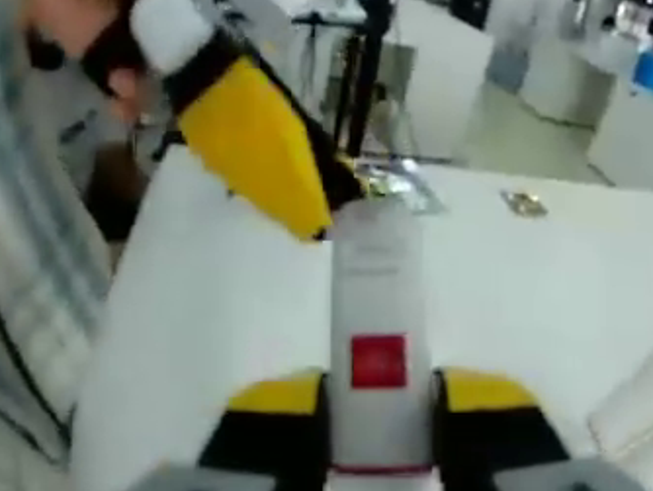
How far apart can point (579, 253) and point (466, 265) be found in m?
0.18

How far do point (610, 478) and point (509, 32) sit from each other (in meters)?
4.63

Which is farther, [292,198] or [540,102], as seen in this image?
[540,102]

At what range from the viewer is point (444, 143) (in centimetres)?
208.2

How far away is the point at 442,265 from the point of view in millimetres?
407

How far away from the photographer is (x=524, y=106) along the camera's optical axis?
10.768 feet

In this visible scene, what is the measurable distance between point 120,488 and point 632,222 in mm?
740

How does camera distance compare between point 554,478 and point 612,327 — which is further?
point 612,327

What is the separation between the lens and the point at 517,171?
88.92 inches

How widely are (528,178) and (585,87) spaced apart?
315.3 centimetres

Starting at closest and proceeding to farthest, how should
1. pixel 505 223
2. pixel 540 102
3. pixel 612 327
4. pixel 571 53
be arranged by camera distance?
pixel 612 327
pixel 505 223
pixel 571 53
pixel 540 102

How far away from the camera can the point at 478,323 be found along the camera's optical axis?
1.145ft

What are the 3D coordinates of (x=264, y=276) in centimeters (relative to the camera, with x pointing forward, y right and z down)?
(35.9, -5.5, 2.8)

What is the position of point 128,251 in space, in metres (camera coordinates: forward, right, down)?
(0.352, -0.186, 0.011)

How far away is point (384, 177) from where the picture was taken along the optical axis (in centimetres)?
51.7

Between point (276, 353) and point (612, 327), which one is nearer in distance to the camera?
point (276, 353)

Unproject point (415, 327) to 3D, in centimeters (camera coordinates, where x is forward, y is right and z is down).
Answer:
(10.6, 2.3, 2.2)

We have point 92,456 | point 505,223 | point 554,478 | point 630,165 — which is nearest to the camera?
point 554,478

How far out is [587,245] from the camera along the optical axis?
0.47 metres

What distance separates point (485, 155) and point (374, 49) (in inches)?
74.66

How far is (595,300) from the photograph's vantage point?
0.39 m

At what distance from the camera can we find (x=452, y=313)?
0.35 meters

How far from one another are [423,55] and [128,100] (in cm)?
187.2
